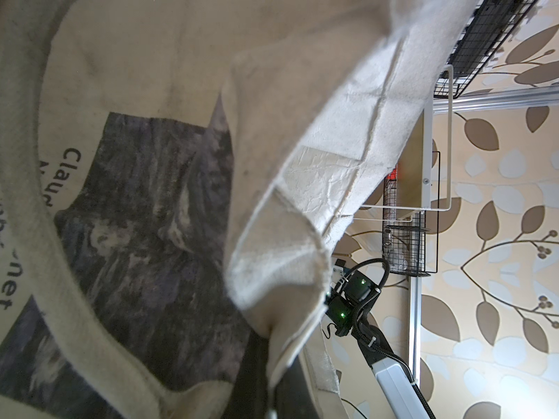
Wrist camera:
**Question:** quick q: the point at (506, 269) farther from cam than the point at (380, 350)?
**Answer:** yep

**Question:** For this image, determine the depth of the point at (528, 389).
**Answer:** 65.3cm

**Question:** depth from camera for the point at (500, 188)
**Answer:** 72.1cm

**Question:** what depth is the point at (286, 355) at
**Answer:** 7.4cm

**Question:** Please report the distance between the lens and the point at (547, 315).
**Answer:** 65.8cm

